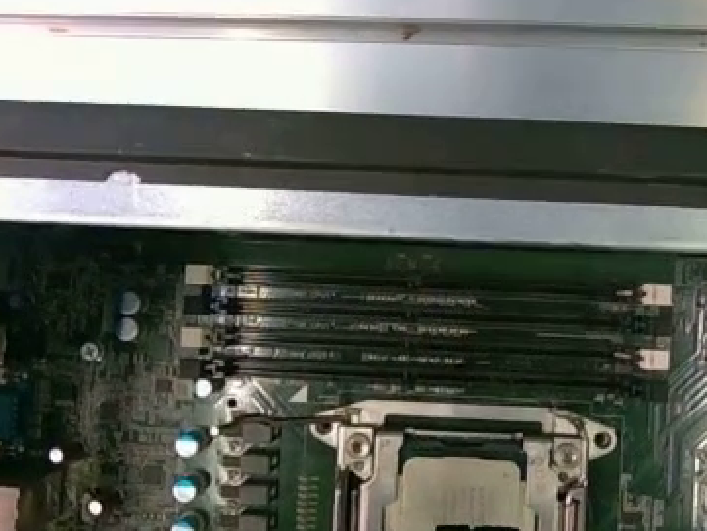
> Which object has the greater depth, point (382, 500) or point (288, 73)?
Between point (288, 73) and point (382, 500), the one that lies farther from the camera is point (288, 73).
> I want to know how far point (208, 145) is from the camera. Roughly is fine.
The z-distance from the camera to point (208, 145) is 121 mm.
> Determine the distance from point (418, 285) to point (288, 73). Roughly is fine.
The Euclidean distance from point (418, 285) to point (288, 73) measures 99 mm.
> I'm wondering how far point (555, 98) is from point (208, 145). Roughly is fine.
Taking depth into account, point (208, 145) and point (555, 98) are 199 mm apart.
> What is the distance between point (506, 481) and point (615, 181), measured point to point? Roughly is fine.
A string stretched from point (506, 481) to point (615, 181) would measure 163 mm.
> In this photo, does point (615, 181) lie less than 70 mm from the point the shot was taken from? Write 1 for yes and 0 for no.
0
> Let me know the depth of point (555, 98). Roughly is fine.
The depth of point (555, 98) is 288 mm.
